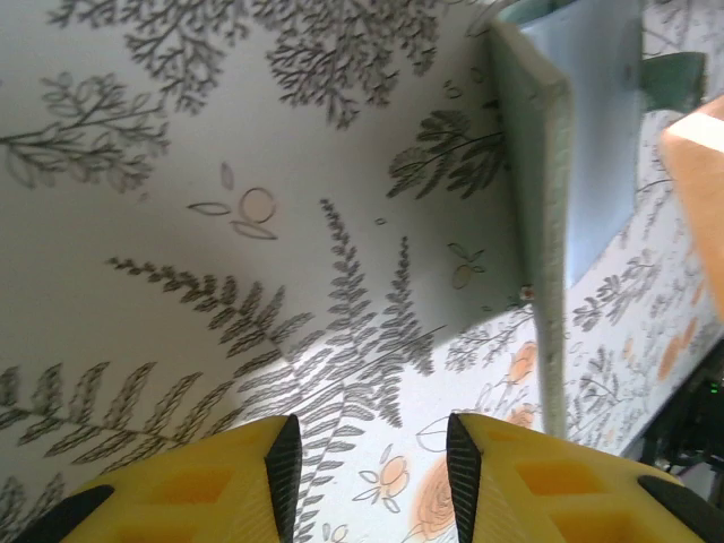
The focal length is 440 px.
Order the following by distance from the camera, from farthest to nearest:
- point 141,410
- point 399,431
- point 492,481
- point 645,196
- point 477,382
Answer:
point 645,196 → point 477,382 → point 399,431 → point 141,410 → point 492,481

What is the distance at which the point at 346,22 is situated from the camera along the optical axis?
0.296ft

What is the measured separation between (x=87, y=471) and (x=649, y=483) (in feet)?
0.31

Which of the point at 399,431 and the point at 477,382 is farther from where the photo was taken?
the point at 477,382

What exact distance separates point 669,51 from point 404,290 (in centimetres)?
17.5

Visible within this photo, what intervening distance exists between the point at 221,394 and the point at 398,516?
0.09 metres

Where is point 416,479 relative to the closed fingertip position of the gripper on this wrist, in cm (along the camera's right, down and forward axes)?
(1.6, 3.8, 6.0)

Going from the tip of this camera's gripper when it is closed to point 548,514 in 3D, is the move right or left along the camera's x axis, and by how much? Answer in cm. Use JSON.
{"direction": "right", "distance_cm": 2.1}

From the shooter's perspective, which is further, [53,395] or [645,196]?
[645,196]

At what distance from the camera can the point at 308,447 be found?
0.381ft

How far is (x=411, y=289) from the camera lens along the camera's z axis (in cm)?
12.5

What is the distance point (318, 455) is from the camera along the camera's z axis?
0.12m

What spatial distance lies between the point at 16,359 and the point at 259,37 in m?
0.07

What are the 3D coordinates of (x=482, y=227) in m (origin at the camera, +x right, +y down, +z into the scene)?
(0.037, -0.014, 0.139)

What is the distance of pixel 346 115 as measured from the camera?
9.6cm

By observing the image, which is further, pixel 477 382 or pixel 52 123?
pixel 477 382

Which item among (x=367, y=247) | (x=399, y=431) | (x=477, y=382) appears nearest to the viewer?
(x=367, y=247)

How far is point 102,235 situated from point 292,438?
0.05m

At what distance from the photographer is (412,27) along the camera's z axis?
3.98 inches

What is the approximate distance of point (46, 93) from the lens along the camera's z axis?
63mm

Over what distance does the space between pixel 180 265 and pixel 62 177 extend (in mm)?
23

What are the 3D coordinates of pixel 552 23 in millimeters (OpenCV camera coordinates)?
(55, -73, 129)

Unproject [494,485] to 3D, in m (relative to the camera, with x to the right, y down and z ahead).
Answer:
(0.018, 0.030, 0.062)

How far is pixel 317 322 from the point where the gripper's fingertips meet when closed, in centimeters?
2.9

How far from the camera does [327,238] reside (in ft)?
0.33

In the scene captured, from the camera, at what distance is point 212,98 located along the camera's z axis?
0.08m

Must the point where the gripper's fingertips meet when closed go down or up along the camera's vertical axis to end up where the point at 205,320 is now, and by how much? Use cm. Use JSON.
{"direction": "up", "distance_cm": 2.5}
